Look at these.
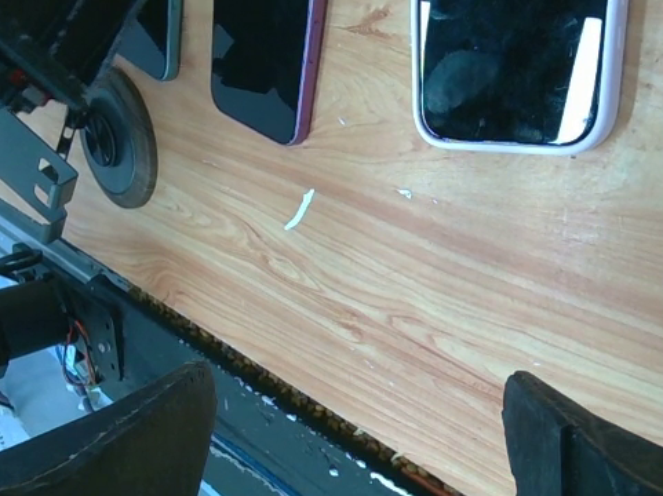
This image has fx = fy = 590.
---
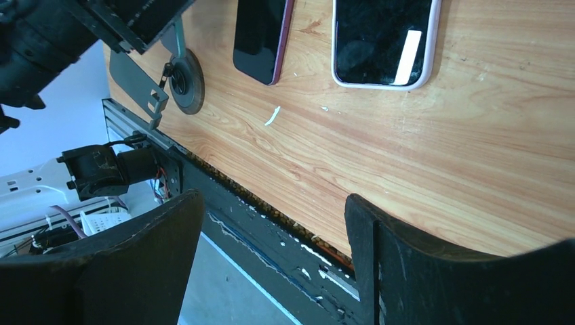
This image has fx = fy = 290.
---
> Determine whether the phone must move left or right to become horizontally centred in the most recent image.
Left
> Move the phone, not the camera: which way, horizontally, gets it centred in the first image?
Left
